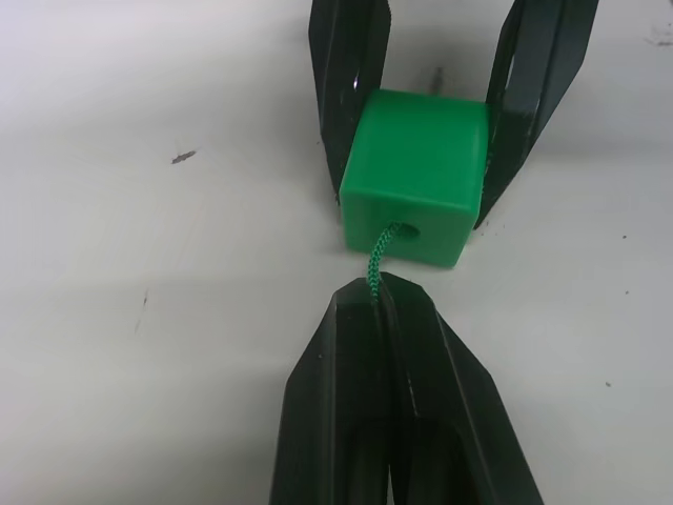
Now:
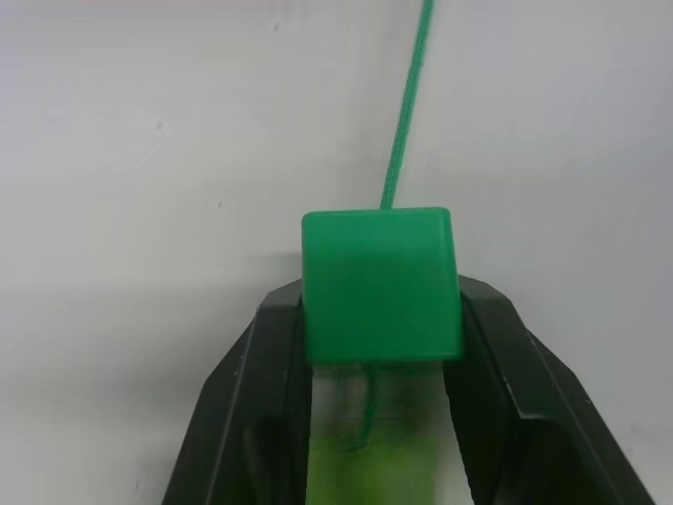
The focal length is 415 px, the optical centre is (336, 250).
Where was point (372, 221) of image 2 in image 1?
moved
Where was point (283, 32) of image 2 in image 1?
out of view
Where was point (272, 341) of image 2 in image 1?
on the gripper
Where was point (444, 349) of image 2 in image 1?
moved
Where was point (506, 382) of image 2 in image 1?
on the gripper
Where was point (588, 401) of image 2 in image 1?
on the gripper
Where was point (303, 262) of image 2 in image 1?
moved
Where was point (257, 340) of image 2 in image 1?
on the gripper
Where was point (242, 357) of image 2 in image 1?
on the gripper
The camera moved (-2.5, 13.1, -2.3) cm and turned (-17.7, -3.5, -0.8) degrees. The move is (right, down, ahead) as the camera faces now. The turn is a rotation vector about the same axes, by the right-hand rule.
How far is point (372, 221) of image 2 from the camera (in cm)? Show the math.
In image 1: it moved, so can't triangulate
Depth: about 7.6 cm
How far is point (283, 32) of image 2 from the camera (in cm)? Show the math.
In image 1: out of view, so can't triangulate
Depth: about 12.5 cm
